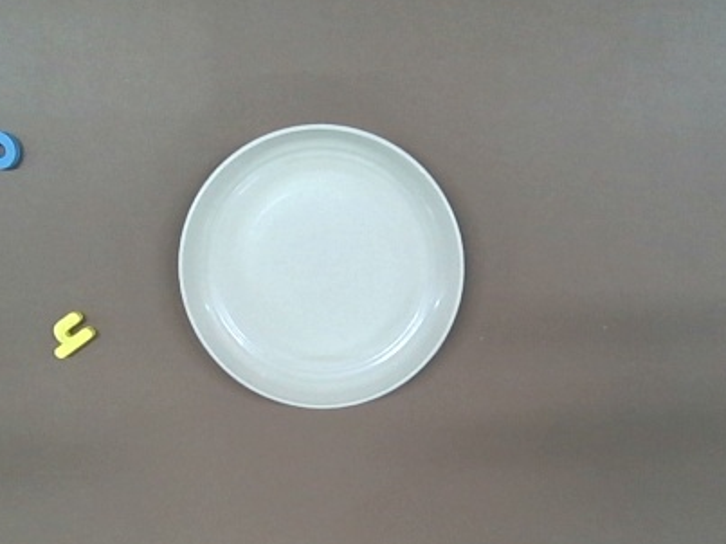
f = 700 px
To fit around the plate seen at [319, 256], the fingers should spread 19.8cm.
